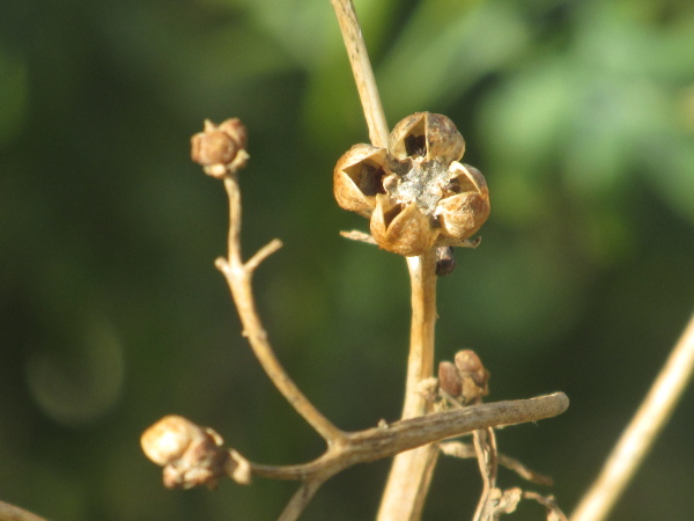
depth at the open star-shaped capsule at (414, 186) = 78 millimeters
sensor-to-dried seed capsule at (427, 138) distance = 78 millimeters
viewer distance to the small brown bud at (191, 454) = 70 millimeters
the surface at (693, 343) vs the surface at (421, 175) depth delta = 21 millimeters
the thin branch at (418, 434) depth from viewpoint = 75 millimeters
d(the open star-shaped capsule at (414, 186), the small brown bud at (191, 454)) = 20 millimeters
